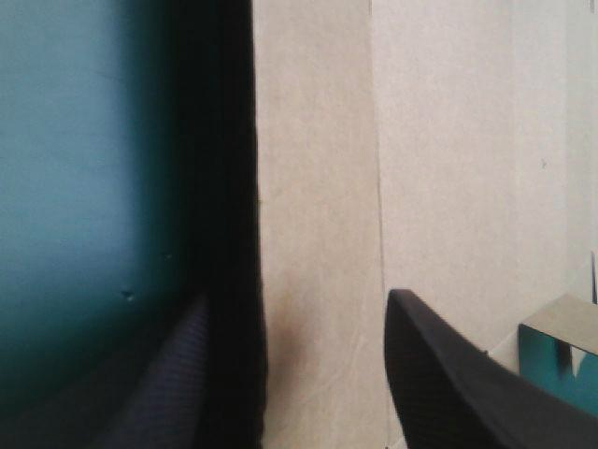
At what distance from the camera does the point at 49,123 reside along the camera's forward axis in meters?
0.10

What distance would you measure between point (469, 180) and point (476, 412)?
0.672ft

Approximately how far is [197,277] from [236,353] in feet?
0.08

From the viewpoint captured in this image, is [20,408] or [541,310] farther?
[541,310]

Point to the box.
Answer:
(318,206)

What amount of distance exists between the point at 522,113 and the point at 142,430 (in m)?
0.32

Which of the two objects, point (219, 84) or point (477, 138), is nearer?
point (219, 84)

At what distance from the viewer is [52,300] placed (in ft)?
0.32

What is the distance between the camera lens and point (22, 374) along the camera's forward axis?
92mm

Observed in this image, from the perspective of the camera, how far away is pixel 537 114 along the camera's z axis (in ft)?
1.10

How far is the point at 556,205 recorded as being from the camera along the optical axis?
0.38 metres

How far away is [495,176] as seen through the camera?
0.926 feet

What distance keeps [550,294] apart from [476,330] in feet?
0.46

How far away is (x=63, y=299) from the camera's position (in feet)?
0.32

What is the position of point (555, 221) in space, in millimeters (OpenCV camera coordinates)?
(208, 16, 373)

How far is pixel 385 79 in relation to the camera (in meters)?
0.19

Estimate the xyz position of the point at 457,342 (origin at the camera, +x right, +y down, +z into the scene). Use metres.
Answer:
(0.031, 0.027, 0.089)

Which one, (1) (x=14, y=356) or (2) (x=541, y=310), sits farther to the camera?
(2) (x=541, y=310)
